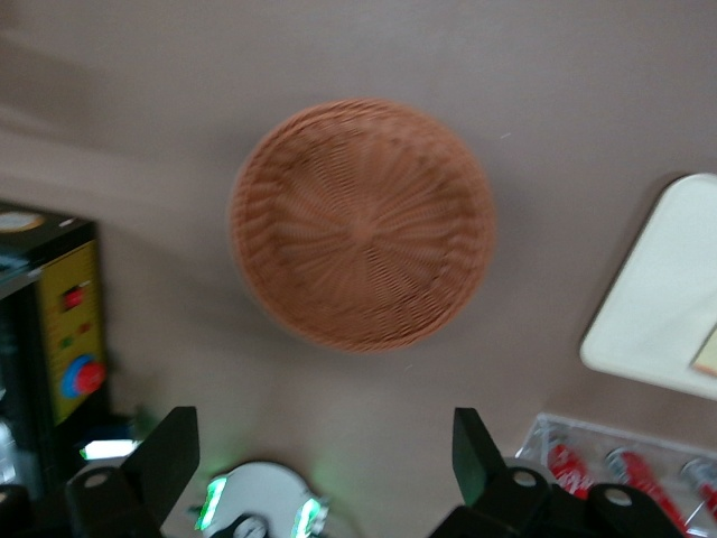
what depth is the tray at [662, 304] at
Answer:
54.3 cm
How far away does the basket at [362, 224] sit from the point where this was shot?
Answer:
52.4 cm
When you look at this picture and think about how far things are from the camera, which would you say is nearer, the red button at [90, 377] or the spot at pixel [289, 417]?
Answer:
The red button at [90, 377]
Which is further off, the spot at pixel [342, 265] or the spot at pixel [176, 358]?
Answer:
The spot at pixel [176, 358]
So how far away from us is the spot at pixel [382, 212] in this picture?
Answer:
51.6 cm
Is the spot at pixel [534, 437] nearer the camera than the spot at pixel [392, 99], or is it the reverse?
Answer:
The spot at pixel [392, 99]
